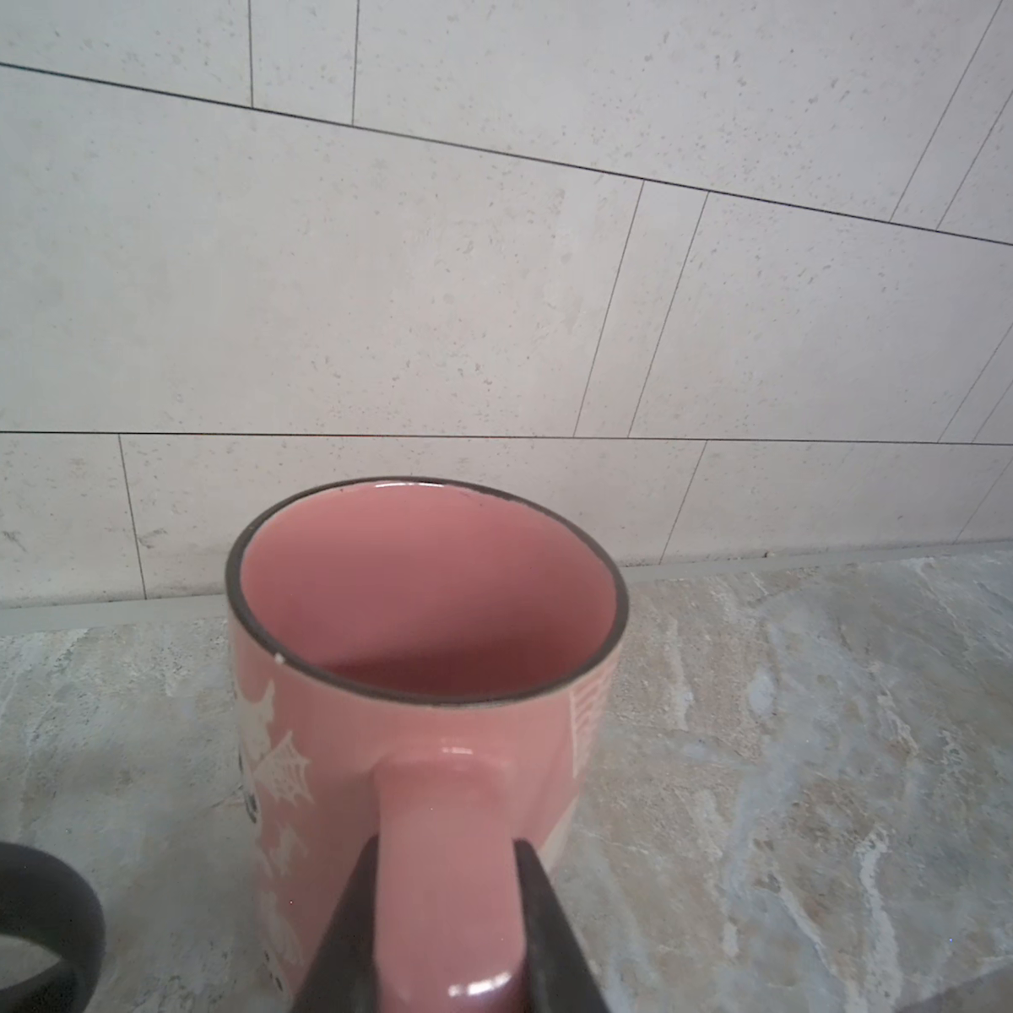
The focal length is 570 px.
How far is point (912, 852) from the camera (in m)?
0.224
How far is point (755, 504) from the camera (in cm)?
40.0
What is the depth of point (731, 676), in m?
0.286
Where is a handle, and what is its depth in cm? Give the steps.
Pixel: (450, 934)
Edge pixels: (376, 882), (516, 881)
Apparent span = √((516 − 376)² + (882 − 881)²) = 140 px
Real span ≈ 1.6 cm
Depth = focal length × real span ÷ apparent span = 570 × 1.6 ÷ 140 = 6.5 cm
